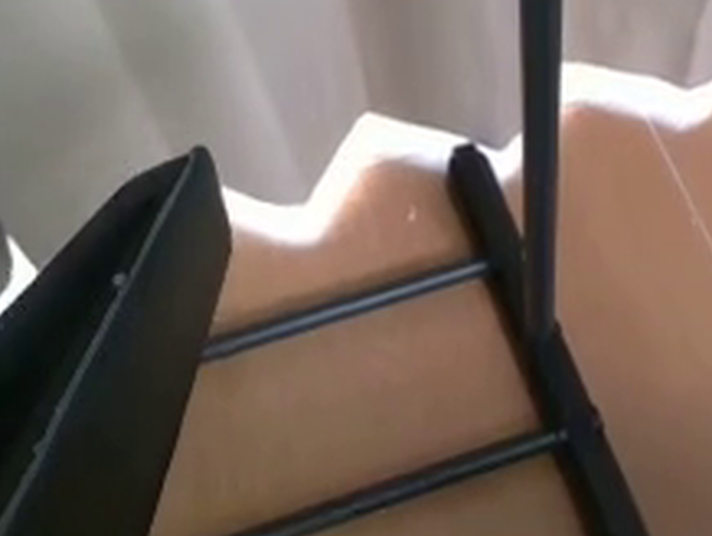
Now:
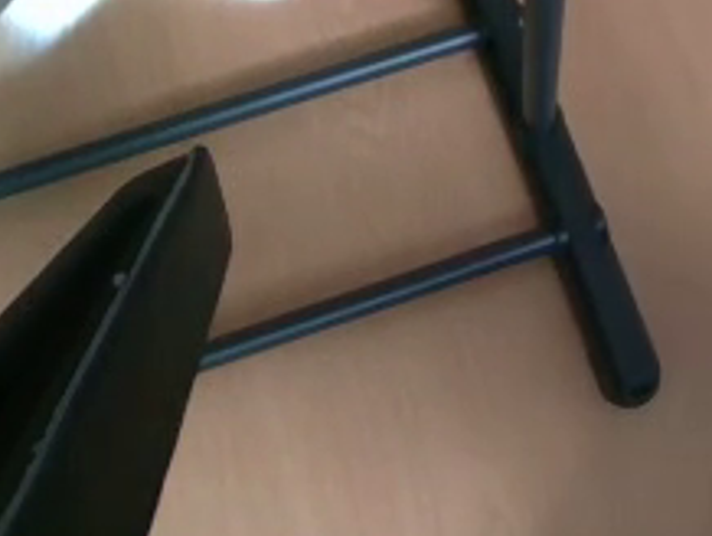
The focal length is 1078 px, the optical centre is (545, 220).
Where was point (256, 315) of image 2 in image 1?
[284, 508]
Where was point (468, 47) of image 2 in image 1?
[477, 276]
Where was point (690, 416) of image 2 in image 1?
out of view
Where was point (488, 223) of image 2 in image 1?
[495, 426]
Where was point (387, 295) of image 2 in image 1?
[403, 490]
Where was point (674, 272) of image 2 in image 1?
[665, 468]
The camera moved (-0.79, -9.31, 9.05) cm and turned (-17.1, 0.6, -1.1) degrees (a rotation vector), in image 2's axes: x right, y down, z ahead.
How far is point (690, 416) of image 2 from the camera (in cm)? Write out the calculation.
Same point in image 1: out of view, so can't triangulate
Estimated depth ≈ 71.0 cm
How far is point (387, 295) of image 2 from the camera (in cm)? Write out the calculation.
Same point in image 1: (403, 490)
Lens distortion: small
Without the rotation = (403, 490) rotated by (17.1, -0.6, 1.1) degrees = (394, 160)
Shift in y = 160 − 295 = -135 px
Pixels from centre = 160 − 220 = -60 px
Depth = (focal length × move down − pixels from centre × move ahead) ÷ shift = (1078 × (-9.31) − (-60) × 9.05) ÷ (-135) = (-10036.18 − (-543)) ÷ (-135) = -9493.18 ÷ (-135) = 70.3 cm
